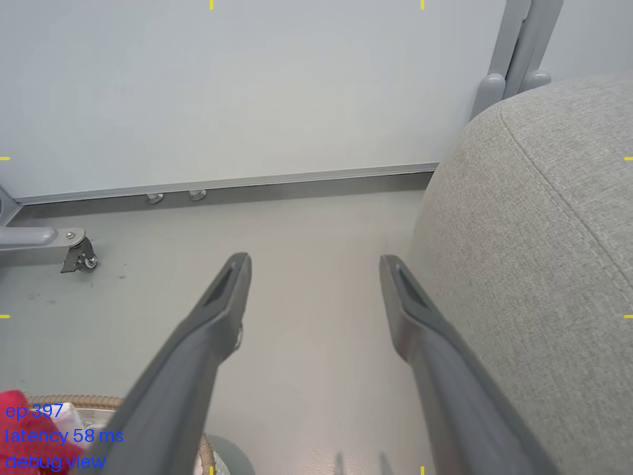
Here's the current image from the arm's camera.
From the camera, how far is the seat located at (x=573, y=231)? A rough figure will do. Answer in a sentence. The estimated depth of the seat located at (x=573, y=231) from the camera is 18 cm.
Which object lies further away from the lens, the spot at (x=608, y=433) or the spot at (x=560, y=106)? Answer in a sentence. Of the spot at (x=608, y=433) and the spot at (x=560, y=106), the one sitting further away is the spot at (x=560, y=106).
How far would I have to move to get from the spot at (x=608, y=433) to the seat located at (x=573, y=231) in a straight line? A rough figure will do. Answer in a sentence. The 3D distance between the spot at (x=608, y=433) and the seat located at (x=573, y=231) comes to 10 cm.
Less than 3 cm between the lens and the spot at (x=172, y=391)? no
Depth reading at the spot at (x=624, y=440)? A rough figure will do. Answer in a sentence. The spot at (x=624, y=440) lies at roughly 13 cm from the camera.
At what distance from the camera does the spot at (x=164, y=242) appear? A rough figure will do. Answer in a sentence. The distance between the lens and the spot at (x=164, y=242) is 64 cm.
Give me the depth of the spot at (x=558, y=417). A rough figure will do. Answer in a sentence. The z-distance from the camera to the spot at (x=558, y=417) is 16 cm.
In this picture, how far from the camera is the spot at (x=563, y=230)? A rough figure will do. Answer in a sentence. Relative to the camera, the spot at (x=563, y=230) sits at a depth of 18 cm.
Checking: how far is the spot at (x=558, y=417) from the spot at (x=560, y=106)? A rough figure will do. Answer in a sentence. The spot at (x=560, y=106) lies at a distance from the spot at (x=558, y=417) of about 20 cm.
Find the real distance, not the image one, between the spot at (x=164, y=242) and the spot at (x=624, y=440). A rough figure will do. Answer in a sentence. The 3D distance between the spot at (x=164, y=242) and the spot at (x=624, y=440) comes to 67 cm.
